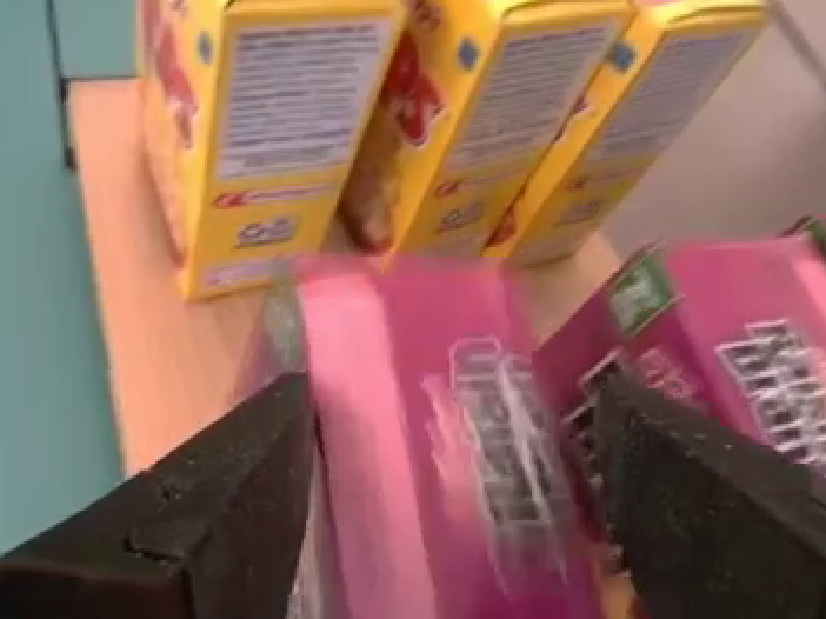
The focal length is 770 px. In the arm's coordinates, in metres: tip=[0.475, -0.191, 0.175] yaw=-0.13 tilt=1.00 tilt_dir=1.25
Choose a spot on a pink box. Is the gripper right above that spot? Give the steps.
Pink box: at (438, 457)
Going straight down, the gripper lands at: (454, 412)
Error right in the image ~ -0.003 m
Error up in the image ~ -0.006 m
Image right, in the arm's axes = (cos(yaw), sin(yaw)) = (cos(-0.13), sin(-0.13)) = (0.992, -0.130)
Image up, in the arm's axes = (-sin(yaw), cos(yaw)) = (0.130, 0.992)
Move = error right * image right + error up * image up = -0.003 * (0.992, -0.130) + (-0.006) * (0.130, 0.992) = (-0.004, -0.006) m
Goal = tip + move = (0.475, -0.191) + (-0.004, -0.006) = (0.471, -0.197) m
Length of the move = sqrt((-0.004)**2 + (-0.006)**2) = 0.007 m
Lined up (within 0.02 m)? 0.007 < 0.02, so yes
